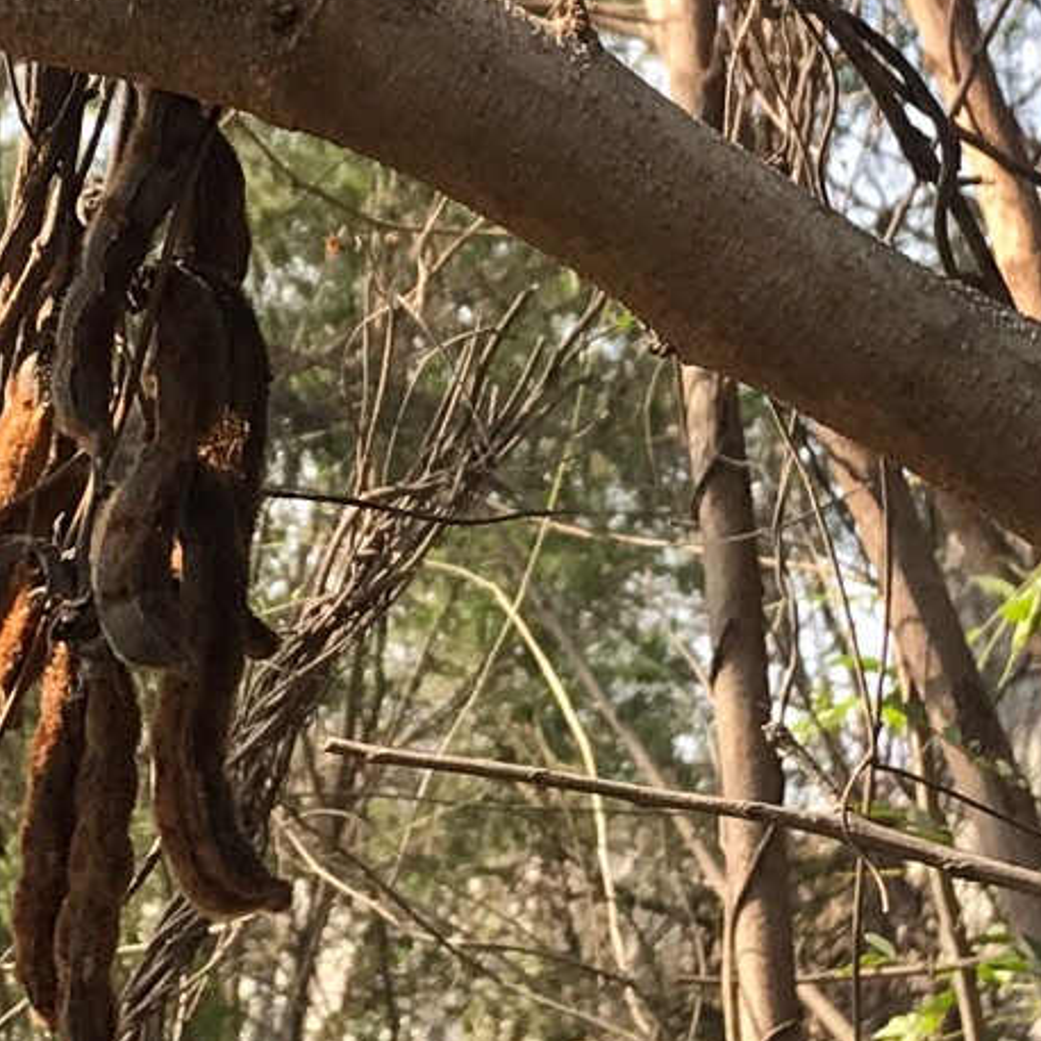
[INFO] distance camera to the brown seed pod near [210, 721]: 509 millimetres.
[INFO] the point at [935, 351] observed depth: 464 millimetres.
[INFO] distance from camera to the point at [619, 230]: 459 millimetres.
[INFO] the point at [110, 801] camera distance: 512 millimetres.
